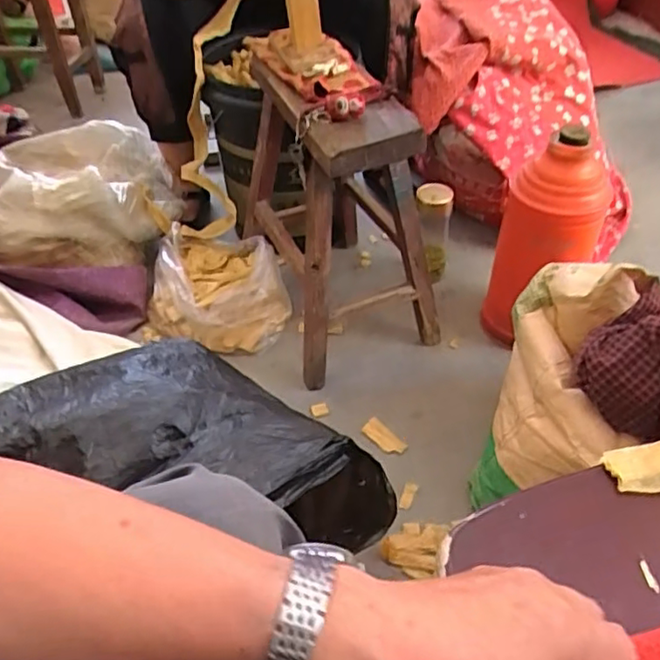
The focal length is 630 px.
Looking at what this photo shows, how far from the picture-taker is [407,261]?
1063mm

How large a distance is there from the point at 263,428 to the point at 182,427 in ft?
0.29

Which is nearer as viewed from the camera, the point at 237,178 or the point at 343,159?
the point at 343,159

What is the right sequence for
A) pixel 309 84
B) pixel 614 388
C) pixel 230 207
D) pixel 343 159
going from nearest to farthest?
pixel 614 388 → pixel 343 159 → pixel 309 84 → pixel 230 207

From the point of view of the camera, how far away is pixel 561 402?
2.521ft

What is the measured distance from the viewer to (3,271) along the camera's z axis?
1149mm

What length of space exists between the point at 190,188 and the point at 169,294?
1.151ft

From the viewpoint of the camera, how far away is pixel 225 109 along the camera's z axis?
1.15m

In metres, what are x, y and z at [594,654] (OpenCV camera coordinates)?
(0.112, 0.137, 0.265)

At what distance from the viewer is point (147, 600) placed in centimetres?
24.6

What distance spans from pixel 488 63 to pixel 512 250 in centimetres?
45.7

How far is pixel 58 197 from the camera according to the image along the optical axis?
1.12 m

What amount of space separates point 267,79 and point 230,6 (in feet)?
0.77

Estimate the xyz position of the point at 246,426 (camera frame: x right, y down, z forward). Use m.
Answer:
(-0.089, 0.103, 0.671)

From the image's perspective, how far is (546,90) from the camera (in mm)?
1296

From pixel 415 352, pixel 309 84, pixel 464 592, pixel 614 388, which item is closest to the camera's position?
pixel 464 592

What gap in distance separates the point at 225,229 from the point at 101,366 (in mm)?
587

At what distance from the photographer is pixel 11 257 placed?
1.16m

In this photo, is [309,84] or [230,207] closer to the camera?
[309,84]

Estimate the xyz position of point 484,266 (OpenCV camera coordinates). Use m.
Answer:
(0.316, -0.129, 1.279)

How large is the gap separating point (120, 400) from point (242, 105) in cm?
65.3

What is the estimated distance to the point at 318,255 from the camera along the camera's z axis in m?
0.95

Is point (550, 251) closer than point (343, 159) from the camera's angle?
No
